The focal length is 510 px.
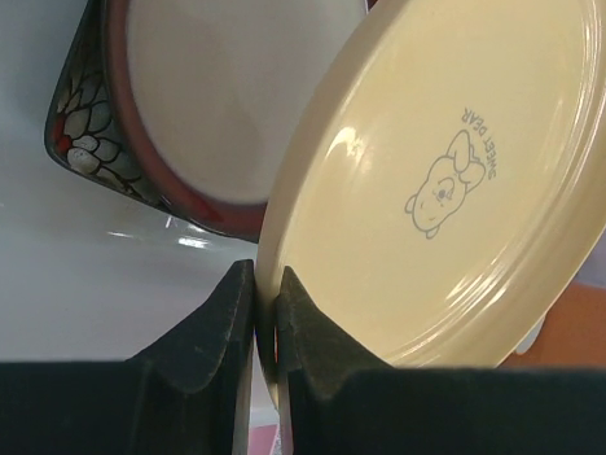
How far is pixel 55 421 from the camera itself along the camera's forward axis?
0.101 ft

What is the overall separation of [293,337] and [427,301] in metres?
0.144

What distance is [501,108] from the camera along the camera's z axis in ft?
0.607

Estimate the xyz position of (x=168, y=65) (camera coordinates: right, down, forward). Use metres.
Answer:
(-0.063, -0.076, 0.231)

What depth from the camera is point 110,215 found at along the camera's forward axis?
0.258 metres

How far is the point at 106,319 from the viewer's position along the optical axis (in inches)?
10.85

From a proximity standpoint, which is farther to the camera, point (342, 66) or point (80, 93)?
point (80, 93)

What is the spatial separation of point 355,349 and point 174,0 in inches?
7.74

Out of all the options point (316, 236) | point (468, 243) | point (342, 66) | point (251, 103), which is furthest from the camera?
point (251, 103)

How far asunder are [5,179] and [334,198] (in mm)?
155

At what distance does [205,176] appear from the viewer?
0.259m

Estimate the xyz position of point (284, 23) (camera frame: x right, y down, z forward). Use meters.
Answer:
(-0.010, -0.111, 0.274)

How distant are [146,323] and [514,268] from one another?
201 mm

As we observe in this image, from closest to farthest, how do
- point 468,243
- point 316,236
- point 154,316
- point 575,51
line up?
point 316,236 < point 575,51 < point 468,243 < point 154,316

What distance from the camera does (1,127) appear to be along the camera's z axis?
20.8cm

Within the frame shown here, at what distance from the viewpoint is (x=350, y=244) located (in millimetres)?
169

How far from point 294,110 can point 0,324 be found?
7.47 inches

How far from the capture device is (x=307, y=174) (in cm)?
10.8

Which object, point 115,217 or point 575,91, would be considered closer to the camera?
point 575,91

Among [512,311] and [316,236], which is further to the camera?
[512,311]

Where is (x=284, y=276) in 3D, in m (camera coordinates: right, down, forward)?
(-0.005, 0.013, 0.131)

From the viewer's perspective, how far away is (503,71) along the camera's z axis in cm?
17.4

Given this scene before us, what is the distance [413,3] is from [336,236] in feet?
0.252
